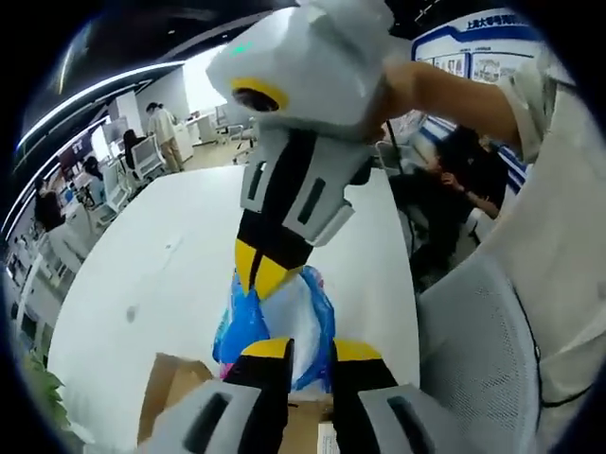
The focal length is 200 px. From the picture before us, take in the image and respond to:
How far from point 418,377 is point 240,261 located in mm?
305

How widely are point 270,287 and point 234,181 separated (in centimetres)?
65.2

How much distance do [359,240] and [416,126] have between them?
150.4 cm

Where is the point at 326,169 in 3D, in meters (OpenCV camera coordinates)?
(0.008, -0.042, 0.104)

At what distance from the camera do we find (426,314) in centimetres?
29.8

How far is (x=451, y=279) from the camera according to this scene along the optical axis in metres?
0.267

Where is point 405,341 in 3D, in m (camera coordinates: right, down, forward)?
(0.153, 0.156, 0.276)

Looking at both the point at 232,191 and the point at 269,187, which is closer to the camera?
the point at 269,187

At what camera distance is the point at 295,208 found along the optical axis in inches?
4.48

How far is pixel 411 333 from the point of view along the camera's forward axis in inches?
11.21

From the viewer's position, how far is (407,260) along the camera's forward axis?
0.392 meters

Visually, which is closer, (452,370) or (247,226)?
(247,226)

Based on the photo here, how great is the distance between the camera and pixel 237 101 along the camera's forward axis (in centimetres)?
6.5

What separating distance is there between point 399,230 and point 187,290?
503 mm

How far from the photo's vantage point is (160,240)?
0.465 m

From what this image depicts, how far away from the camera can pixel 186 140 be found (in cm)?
274.9

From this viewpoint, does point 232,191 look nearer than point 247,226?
No

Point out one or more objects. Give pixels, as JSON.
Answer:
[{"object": "box", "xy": [170, 392]}, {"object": "packet", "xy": [312, 312]}]
